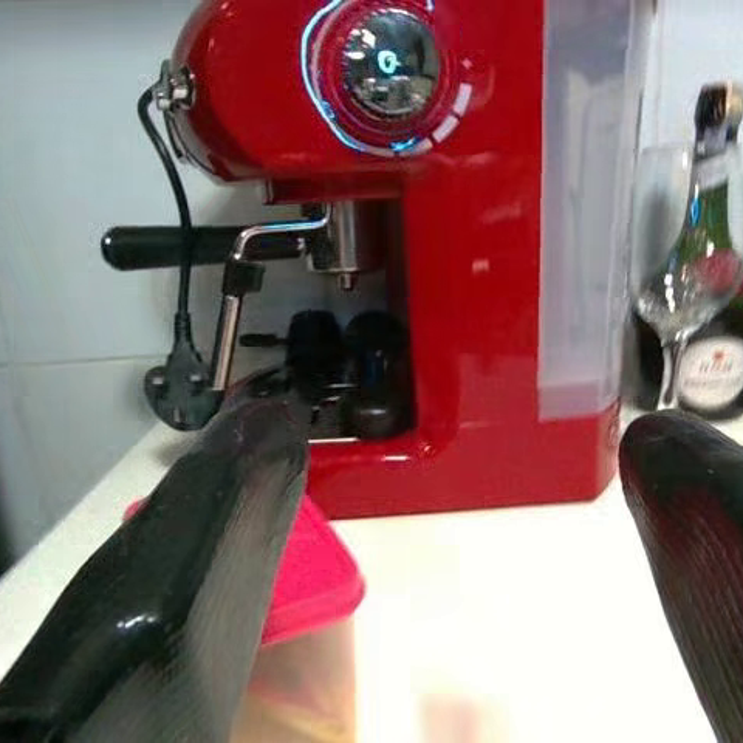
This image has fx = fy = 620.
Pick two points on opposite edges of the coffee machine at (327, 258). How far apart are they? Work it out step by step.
Actual span ≈ 32.2 cm
Edges: (107, 258), (623, 258)
Span in the image = 623 - 107 = 516 px
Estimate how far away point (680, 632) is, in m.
0.083
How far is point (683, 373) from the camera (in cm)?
45.8
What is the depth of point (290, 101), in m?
0.296
